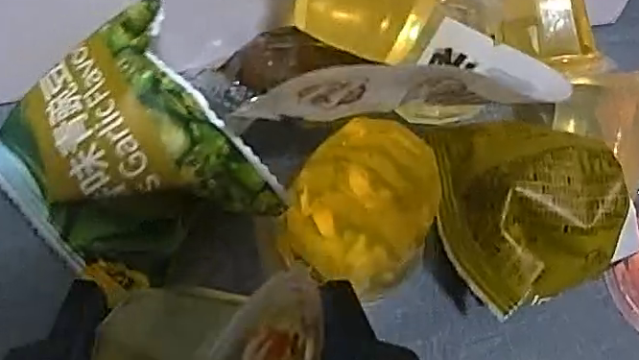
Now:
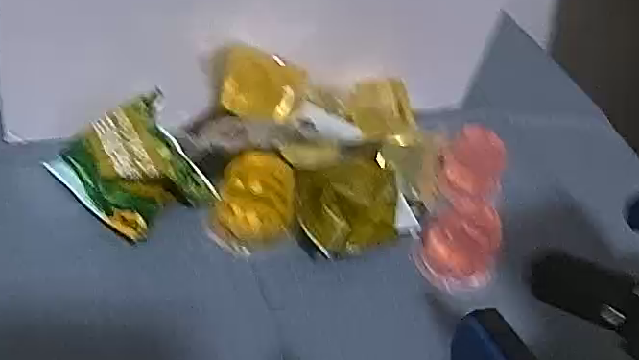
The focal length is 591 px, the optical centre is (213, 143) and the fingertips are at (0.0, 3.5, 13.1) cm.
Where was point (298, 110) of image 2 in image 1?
[438, 36]
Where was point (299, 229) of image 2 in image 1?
[443, 261]
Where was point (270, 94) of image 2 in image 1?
[394, 7]
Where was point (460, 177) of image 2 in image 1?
out of view
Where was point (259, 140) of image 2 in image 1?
[385, 105]
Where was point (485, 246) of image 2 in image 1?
out of view
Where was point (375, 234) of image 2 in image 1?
[580, 271]
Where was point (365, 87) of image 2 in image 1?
out of view
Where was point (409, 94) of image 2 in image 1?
[586, 3]
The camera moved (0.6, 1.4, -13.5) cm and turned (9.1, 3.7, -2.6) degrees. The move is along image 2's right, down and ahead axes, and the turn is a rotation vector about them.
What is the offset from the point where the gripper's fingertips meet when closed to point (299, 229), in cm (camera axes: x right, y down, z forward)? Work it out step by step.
Same point in image 1: (443, 261)
Lens distortion: significant, but it mostly cancels in the depth
Corrected for the turn = (443, 261) rotated by (-9.1, -3.7, 2.6) degrees = (402, 369)
Parallax in y = 369 − 229 = 140 px
Pixels from centre = 369 − 143 = 226 px
Depth = (focal length × move down − pixels from centre × move ahead) ÷ parallax = (591 × 1.4 − 226 × (-13.5)) ÷ 140 = (827.4 − (-3051)) ÷ 140 = 3878.4 ÷ 140 = 27.7 cm
Right of the camera = (x − centre x) × depth ÷ focal length = (299 − 213) × 27.7 ÷ 591 = 4.0 cm
Down from the camera = (y − centre y) × depth ÷ focal length = (229 − 143) × 27.7 ÷ 591 = 4.0 cm
Offset = (right, down, depth) − fingertips = (4.0, 4.0, 27.7) − (0.0, 3.5, 13.1) = (4.0, 0.5, 14.6) cm
Would the fingertips close on that exact spot? no
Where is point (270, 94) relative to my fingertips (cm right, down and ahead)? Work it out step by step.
Same point in image 1: (394, 7)
Lens distortion: small
Corrected for the turn = (394, 7) rotated by (-9.1, -3.7, 2.6) degrees = (353, 112)
Parallax in x = 353 − 270 = 83 px
Pixels from centre = 353 − 213 = 140 px
Depth = (focal length × move right − pixels from centre × move ahead) ÷ parallax = (591 × 0.6 − 140 × (-13.5)) ÷ 83 = (354.6 − (-1890)) ÷ 83 = 2244.6 ÷ 83 = 27.0 cm
Right of the camera = (x − centre x) × depth ÷ focal length = (270 − 213) × 27.0 ÷ 591 = 2.6 cm
Down from the camera = (y − centre y) × depth ÷ focal length = (94 − 143) × 27.0 ÷ 591 = -2.2 cm
Offset = (right, down, depth) − fingertips = (2.6, -2.2, 27.0) − (0.0, 3.5, 13.1) = (2.6, -5.7, 13.9) cm
Would the fingertips close on that exact spot? no
